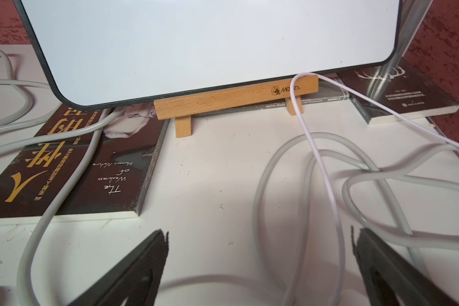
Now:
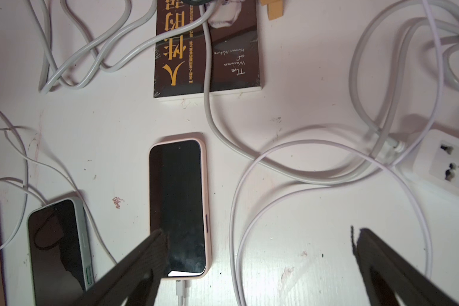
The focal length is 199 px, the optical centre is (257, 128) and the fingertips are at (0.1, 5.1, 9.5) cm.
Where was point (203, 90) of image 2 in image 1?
[46, 211]
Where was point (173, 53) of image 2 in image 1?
[39, 159]
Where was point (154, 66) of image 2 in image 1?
[1, 173]
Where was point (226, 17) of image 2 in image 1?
[127, 129]
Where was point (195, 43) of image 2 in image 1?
[75, 151]
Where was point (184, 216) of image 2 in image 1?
out of view
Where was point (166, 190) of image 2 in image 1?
out of view
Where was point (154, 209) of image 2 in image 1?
out of view
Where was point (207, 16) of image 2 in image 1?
[101, 124]
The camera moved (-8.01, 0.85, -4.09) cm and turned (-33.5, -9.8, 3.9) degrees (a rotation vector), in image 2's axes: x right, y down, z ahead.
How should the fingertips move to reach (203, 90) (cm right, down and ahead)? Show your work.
Match in image 1: (46, 211)
Lens distortion: small
With the camera's turn undone = (46, 211) rotated by (33.5, 9.8, -3.9) degrees = (120, 97)
Disparity in x = 120 − 203 = -83 px
Pixels from centre = 120 − 257 = -137 px
Depth = (focal length × move right − pixels from centre × move ahead) ÷ disparity = (199 × (-8.01) − (-137) × (-4.09)) ÷ (-83) = (-1593.99 − 560.33) ÷ (-83) = -2154.32 ÷ (-83) = 26.0 cm
Right of the camera ≈ -7.1 cm
Down from the camera ≈ -4.6 cm
From the fingertips = (right, down, depth) − fingertips = (-7.1, -4.6, 26.0) − (0.1, 5.1, 9.5) = (-7.2, -9.7, 16.5) cm
Is that point where the fingertips would close? no
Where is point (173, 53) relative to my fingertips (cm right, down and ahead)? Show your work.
Match in image 1: (39, 159)
Lens distortion: small
With the camera's turn undone = (39, 159) rotated by (33.5, 9.8, -3.9) degrees = (91, 54)
Disparity in x = 91 − 173 = -82 px
Pixels from centre = 91 − 257 = -166 px
Depth = (focal length × move right − pixels from centre × move ahead) ÷ disparity = (199 × (-8.01) − (-166) × (-4.09)) ÷ (-82) = (-1593.99 − 678.94) ÷ (-82) = -2272.93 ÷ (-82) = 27.7 cm
Right of the camera ≈ -11.8 cm
Down from the camera ≈ -9.8 cm
From the fingertips = (right, down, depth) − fingertips = (-11.8, -9.8, 27.7) − (0.1, 5.1, 9.5) = (-11.9, -14.9, 18.2) cm
Is that point where the fingertips would close? no
